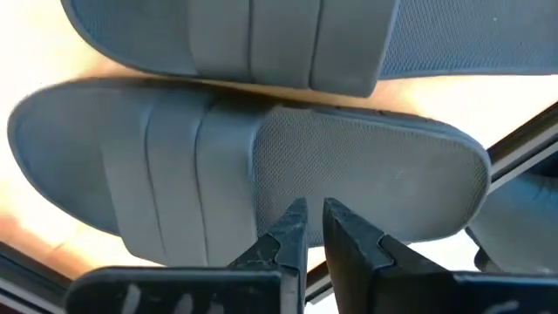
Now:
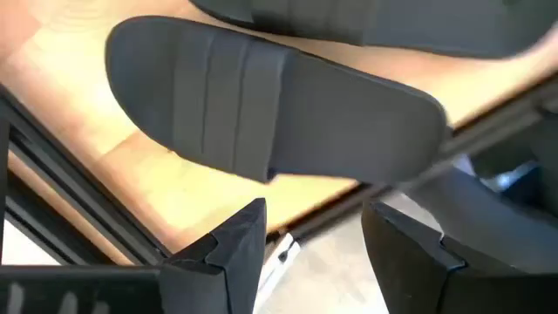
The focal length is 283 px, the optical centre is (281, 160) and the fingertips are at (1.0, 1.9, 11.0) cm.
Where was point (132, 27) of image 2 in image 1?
[37, 105]
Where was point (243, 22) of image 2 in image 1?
[185, 75]
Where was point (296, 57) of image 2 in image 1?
[273, 113]
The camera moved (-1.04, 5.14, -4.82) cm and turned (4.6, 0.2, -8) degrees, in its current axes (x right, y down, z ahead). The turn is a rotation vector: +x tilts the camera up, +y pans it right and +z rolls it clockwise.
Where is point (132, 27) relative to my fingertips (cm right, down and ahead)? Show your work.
In image 1: (37, 105)
Lens distortion: small
Corrected for the turn = (37, 105) rotated by (-4.6, -0.2, 8) degrees = (48, 95)
Shift in x = 48 − 132 = -84 px
Pixels from centre = 48 − 281 = -233 px
Depth = (focal length × move right − pixels from centre × move ahead) / shift = (283 × (-1.04) − (-233) × (-4.82)) / (-84) = (-294.32 − 1123.06) / (-84) = -1417.38 / (-84) = 16.9 cm
Right of the camera ≈ -9.1 cm
Down from the camera ≈ -8.0 cm
From the fingertips = (right, down, depth) − fingertips = (-9.1, -8.0, 16.9) − (1.0, 1.9, 11.0) = (-10.1, -9.9, 5.9) cm
If I closed now, would that point be between the fingertips? no
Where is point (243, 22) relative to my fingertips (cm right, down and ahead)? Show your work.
In image 1: (185, 75)
Lens distortion: small
Corrected for the turn = (185, 75) rotated by (-4.6, -0.2, 8) degrees = (197, 87)
Shift in y = 87 − 22 = 65 px
Pixels from centre = 87 − 160 = -73 px
Depth = (focal length × move down − pixels from centre × move ahead) / shift = (283 × 5.14 − (-73) × (-4.82)) / 65 = (1454.62 − 351.86) / 65 = 1102.76 / 65 = 17.0 cm
Right of the camera = (x − centre x) × depth / focal length = (243 − 281) × 17.0 / 283 = -2.3 cm
Down from the camera = (y − centre y) × depth / focal length = (22 − 160) × 17.0 / 283 = -8.3 cm
From the fingertips = (right, down, depth) − fingertips = (-2.3, -8.3, 17.0) − (1.0, 1.9, 11.0) = (-3.3, -10.2, 6.0) cm
If I closed now, would that point be between the fingertips? no
